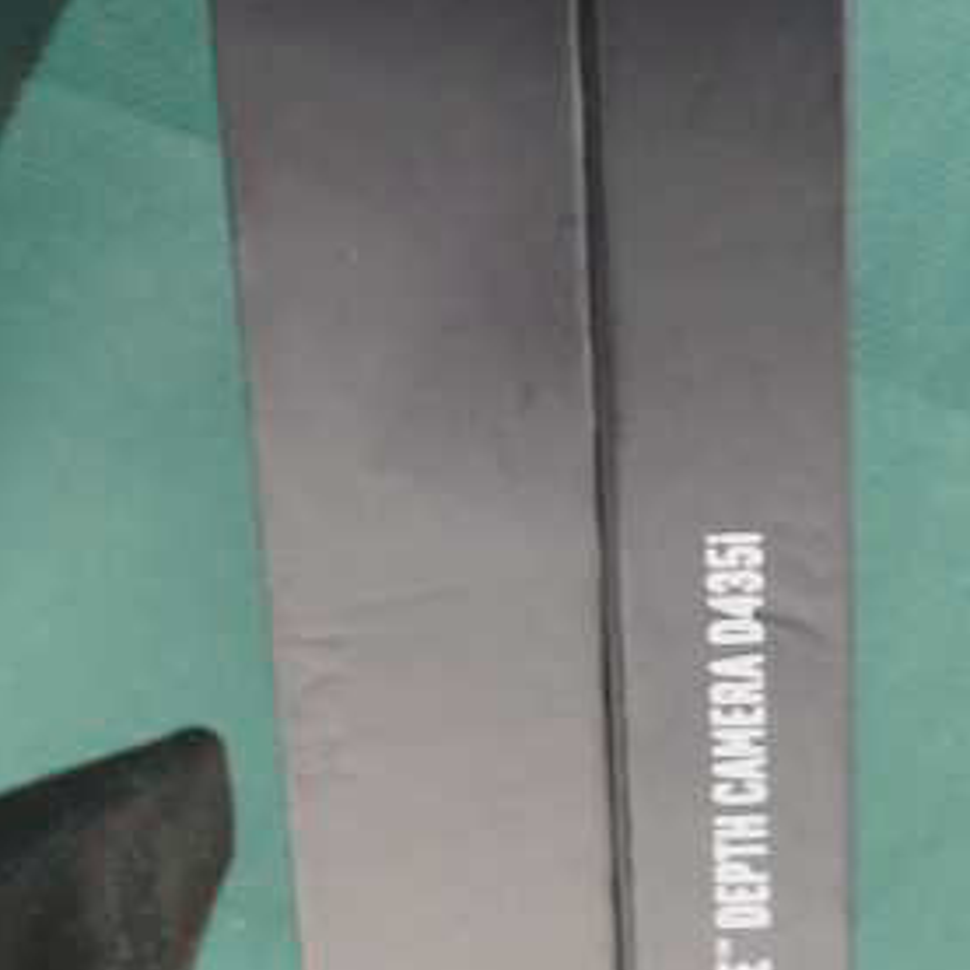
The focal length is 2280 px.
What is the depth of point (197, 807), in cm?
15.2
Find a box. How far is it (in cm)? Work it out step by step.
Pixel: (537, 50)
Opposite edges: (275, 579), (846, 575)
Size in pixels = √((846 − 275)² + (579 − 575)²) = 571 px
Real size ≈ 5.1 cm
Distance from the camera = focal length × real size / size in pixels = 2280 × 5.1 / 571 = 20.4 cm
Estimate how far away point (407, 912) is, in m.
0.213
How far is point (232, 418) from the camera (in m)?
0.290
